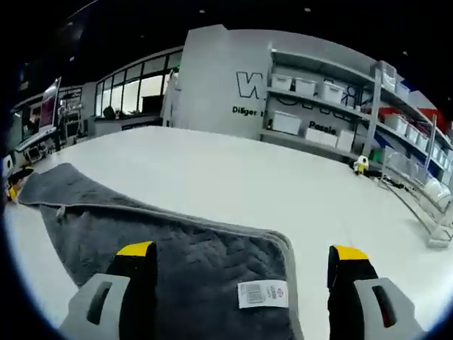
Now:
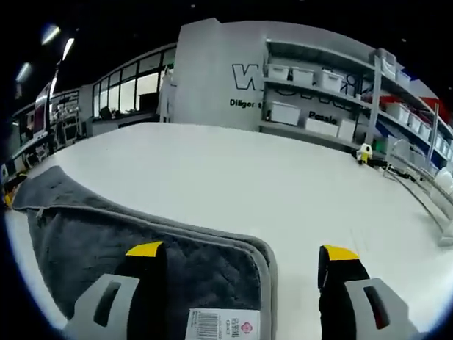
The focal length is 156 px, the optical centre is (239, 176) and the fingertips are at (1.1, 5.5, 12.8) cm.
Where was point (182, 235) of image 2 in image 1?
[221, 229]
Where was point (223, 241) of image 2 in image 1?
[254, 234]
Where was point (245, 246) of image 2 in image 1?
[271, 236]
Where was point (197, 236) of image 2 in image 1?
[234, 230]
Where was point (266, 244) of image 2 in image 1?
[284, 236]
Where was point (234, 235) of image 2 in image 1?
[259, 229]
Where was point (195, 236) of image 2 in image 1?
[233, 230]
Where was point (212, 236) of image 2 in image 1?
[245, 230]
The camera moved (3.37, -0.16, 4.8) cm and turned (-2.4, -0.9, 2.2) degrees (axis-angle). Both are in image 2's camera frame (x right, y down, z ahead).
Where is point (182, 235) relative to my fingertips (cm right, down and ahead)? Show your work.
In image 1: (221, 229)
Lens distortion: too large to triangulate
Estimated depth: about 13.4 cm
Right of the camera: about -5.4 cm
Down from the camera: about 5.6 cm
From the fingertips = (right, down, depth) - fingertips = (-5.4, 5.6, 13.4) - (1.1, 5.5, 12.8) = (-6.5, 0.1, 0.6) cm
Between the fingers? no
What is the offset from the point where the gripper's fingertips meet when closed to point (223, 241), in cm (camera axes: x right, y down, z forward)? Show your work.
In image 1: (254, 234)
Lens distortion: small
With the camera's turn undone = (254, 234) rotated by (2.4, 0.9, -2.2) degrees = (258, 226)
Parallax in x = 258 - 223 = 35 px
Pixels from centre = 258 - 239 = 19 px
Depth = (focal length * move right - pixels from centre * move ahead) / parallax = (156 * 3.37 - 19 * 4.8) / 35 = (525.72 - 91.2) / 35 = 434.52 / 35 = 12.4 cm
Right of the camera: about -1.4 cm
Down from the camera: about 5.6 cm
From the fingertips = (right, down, depth) - fingertips = (-1.4, 5.6, 12.4) - (1.1, 5.5, 12.8) = (-2.5, 0.1, -0.4) cm
Between the fingers? maybe
